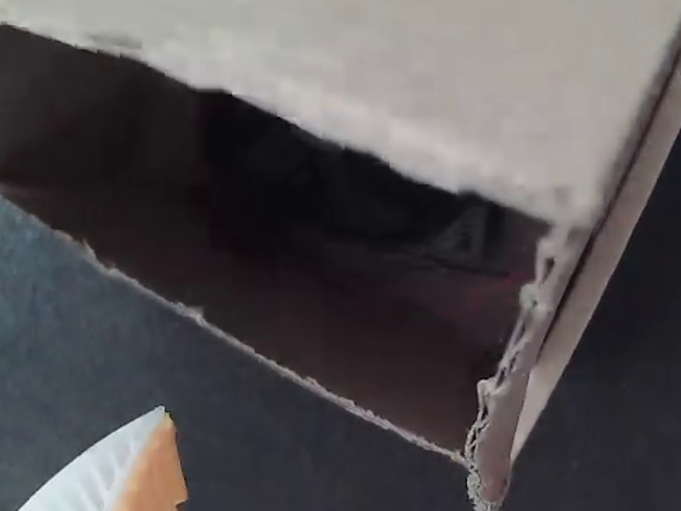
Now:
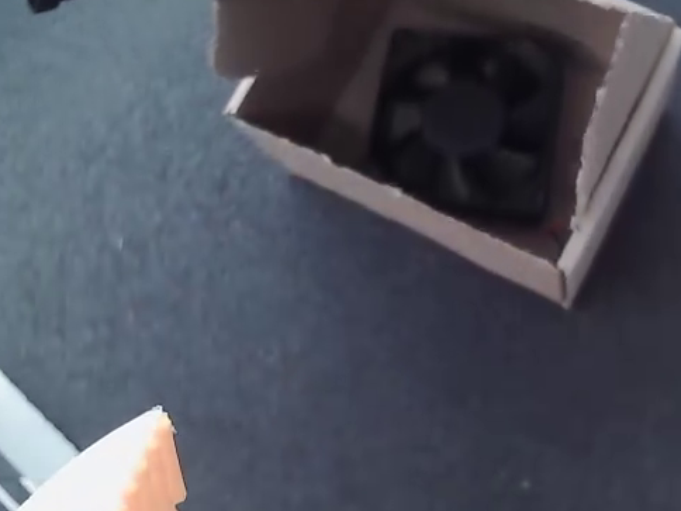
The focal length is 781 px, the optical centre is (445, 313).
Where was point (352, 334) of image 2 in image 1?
[237, 403]
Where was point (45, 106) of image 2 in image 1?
out of view
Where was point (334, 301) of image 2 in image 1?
[207, 357]
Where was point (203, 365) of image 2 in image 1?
[74, 431]
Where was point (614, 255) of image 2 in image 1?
[620, 289]
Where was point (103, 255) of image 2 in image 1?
out of view
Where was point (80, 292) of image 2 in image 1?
out of view
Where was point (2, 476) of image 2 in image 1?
out of view
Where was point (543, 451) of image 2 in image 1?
out of view
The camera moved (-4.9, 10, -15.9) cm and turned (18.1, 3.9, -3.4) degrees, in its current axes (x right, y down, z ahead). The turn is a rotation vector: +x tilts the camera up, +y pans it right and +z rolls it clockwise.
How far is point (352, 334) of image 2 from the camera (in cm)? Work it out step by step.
Match in image 1: (237, 403)
Lens distortion: too large to triangulate
Depth by eye ≈ 40.4 cm
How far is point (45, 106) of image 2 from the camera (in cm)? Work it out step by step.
Match in image 1: out of view, so can't triangulate
Depth by eye ≈ 46.1 cm
